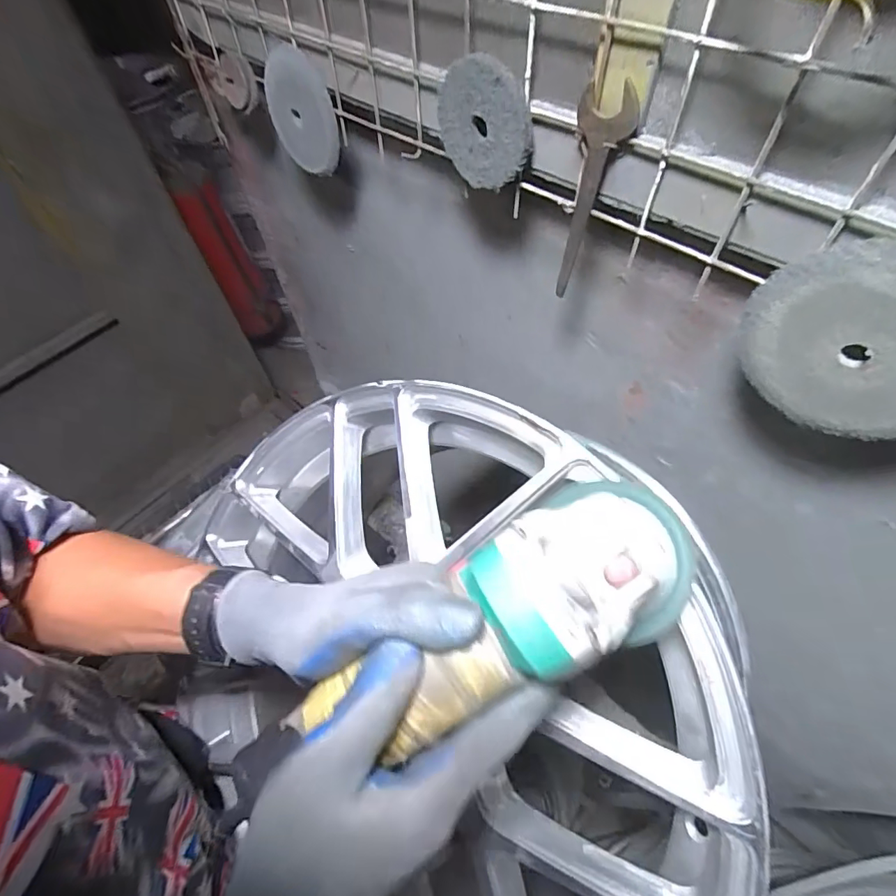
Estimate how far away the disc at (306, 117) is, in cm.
49.5
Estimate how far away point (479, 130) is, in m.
0.36
